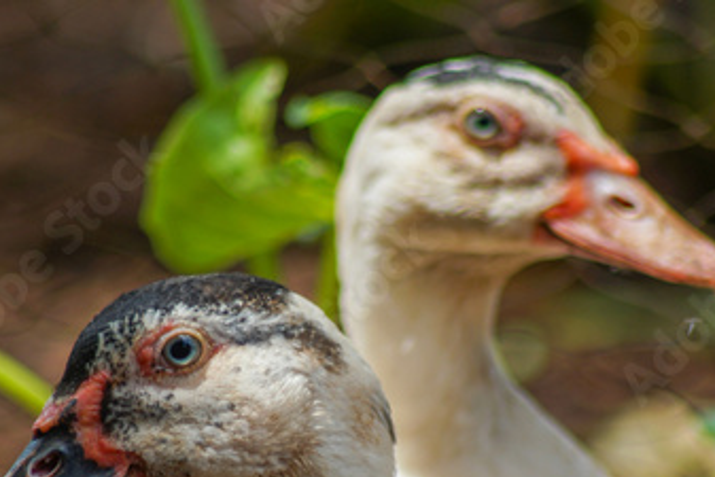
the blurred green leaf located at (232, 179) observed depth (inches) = 29.8
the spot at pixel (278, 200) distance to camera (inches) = 29.7
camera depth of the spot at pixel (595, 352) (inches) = 41.8
